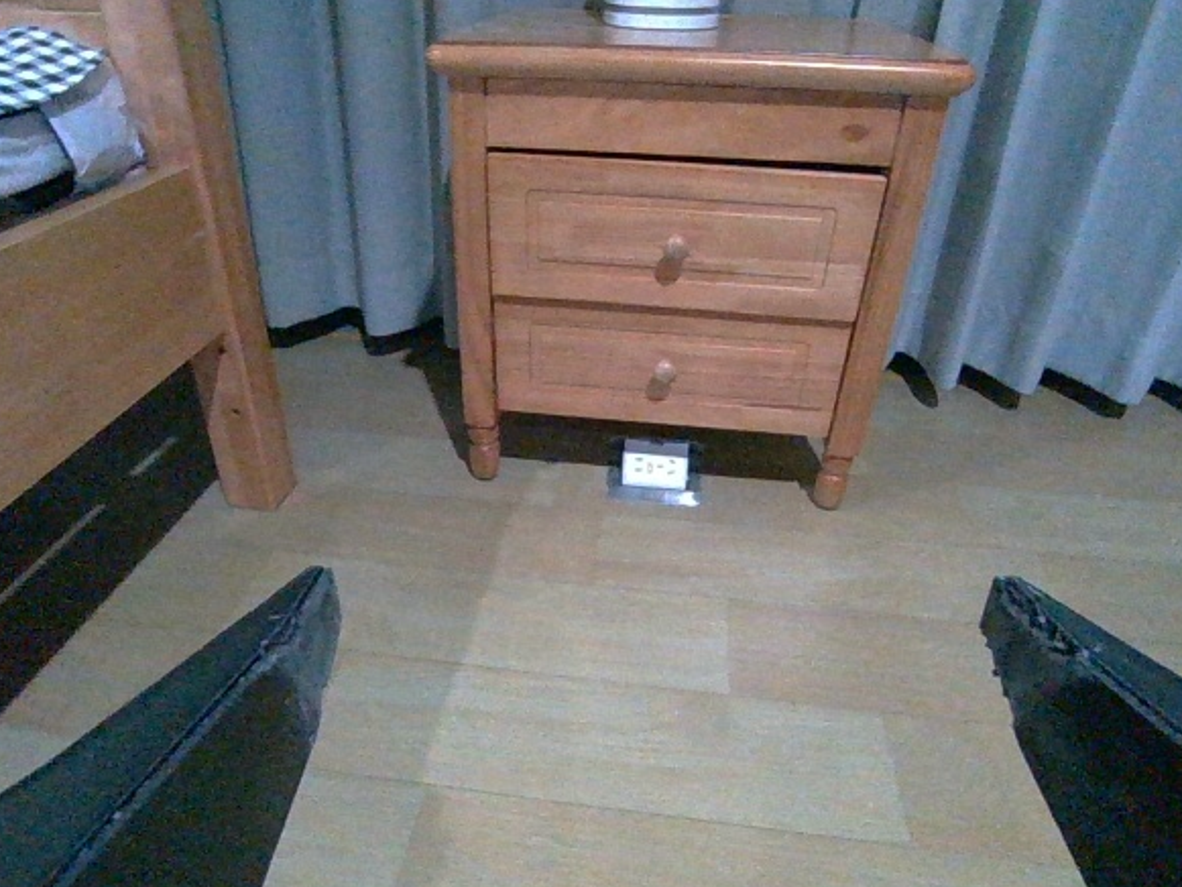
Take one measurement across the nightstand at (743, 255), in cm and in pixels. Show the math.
Actual size: about 44.3 cm
Endpoints: (455, 230), (905, 270)
Size in the image = sqrt((905 - 455)^2 + (270 - 230)^2) = 452 px
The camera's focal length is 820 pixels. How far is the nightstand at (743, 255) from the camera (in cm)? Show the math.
Depth = focal length * actual size / size in the image = 820 * 44.3 / 452 = 80.4 cm
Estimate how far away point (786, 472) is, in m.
1.03
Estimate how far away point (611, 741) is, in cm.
68.8
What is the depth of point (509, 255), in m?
0.84
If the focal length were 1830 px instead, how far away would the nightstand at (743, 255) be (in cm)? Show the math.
Depth = focal length * actual size / size in the image = 1830 * 44.3 / 452 = 179.4 cm
